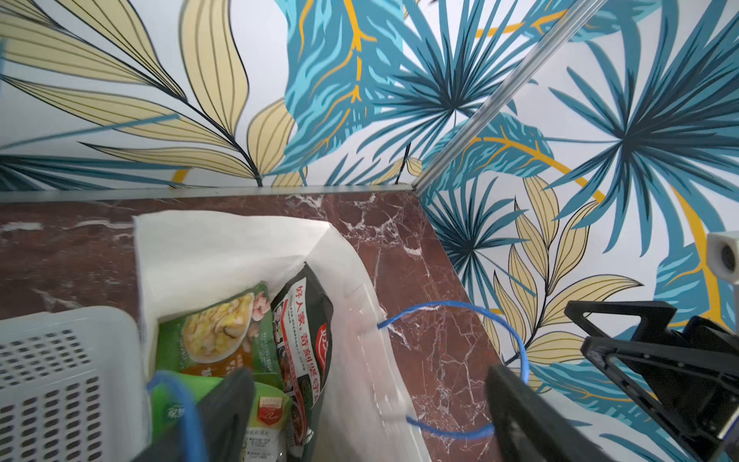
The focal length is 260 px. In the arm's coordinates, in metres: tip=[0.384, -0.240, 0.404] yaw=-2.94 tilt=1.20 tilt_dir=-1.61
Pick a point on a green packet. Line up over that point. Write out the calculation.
Green packet: pixel (221, 339)
Where the gripper would land: (220, 427)
Error right in the image: about -0.036 m
Error up in the image: about 0.079 m
Image right, in the arm's axes = (cos(yaw), sin(yaw)) = (cos(-2.94), sin(-2.94)) = (-0.980, -0.200)
Image up, in the arm's axes = (-sin(yaw), cos(yaw)) = (0.200, -0.980)
Move = error right * image right + error up * image up = -0.036 * (-0.980, -0.200) + 0.079 * (0.200, -0.980) = (0.051, -0.070) m
Goal = tip + move = (0.384, -0.240) + (0.051, -0.070) = (0.435, -0.310) m
Distance to move = sqrt(0.051^2 + (-0.070)^2) = 0.087 m
Lined up to begin with (within 0.02 m)? 0.087 >= 0.02, so no
